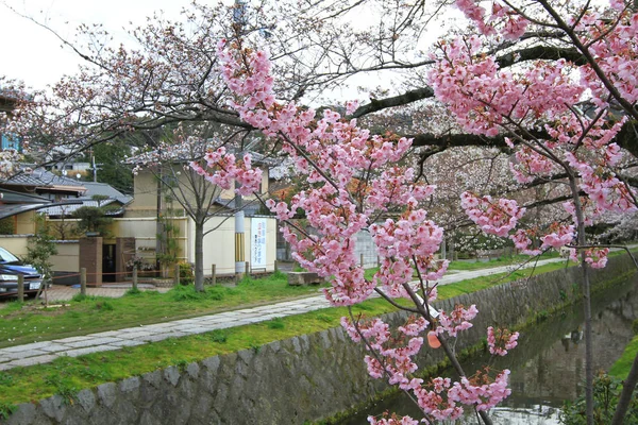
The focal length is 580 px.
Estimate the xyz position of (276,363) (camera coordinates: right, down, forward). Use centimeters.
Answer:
(-57, 207, 798)

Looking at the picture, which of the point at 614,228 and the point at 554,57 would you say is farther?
the point at 614,228

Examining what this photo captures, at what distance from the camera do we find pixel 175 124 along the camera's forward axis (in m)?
14.3

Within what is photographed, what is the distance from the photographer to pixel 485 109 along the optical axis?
12.7 ft

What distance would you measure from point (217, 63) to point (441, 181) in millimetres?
11067

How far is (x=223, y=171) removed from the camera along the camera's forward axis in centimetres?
392

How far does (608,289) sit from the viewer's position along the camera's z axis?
26.2 meters

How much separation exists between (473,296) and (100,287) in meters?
10.8

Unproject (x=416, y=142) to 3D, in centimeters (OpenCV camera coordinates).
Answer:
(108, -78, 651)

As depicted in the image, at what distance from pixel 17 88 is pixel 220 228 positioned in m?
10.5

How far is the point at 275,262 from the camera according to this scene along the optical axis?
1927cm

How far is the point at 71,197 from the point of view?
23.3 meters

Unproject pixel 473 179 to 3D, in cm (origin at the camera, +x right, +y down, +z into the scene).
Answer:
(473, -102, 1786)

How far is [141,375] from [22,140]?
4.19m

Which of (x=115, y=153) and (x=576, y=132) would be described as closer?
(x=576, y=132)

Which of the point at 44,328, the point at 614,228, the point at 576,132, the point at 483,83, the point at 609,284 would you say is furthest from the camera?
the point at 609,284

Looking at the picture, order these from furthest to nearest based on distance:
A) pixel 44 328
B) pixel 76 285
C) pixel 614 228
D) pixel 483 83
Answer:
pixel 614 228
pixel 76 285
pixel 44 328
pixel 483 83

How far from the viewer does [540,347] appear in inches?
567

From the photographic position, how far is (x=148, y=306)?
36.7 feet

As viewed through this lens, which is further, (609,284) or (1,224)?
(609,284)

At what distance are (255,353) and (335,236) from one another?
14.6ft

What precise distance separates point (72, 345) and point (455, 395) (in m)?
5.02

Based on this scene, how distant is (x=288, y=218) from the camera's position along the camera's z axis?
13.8ft
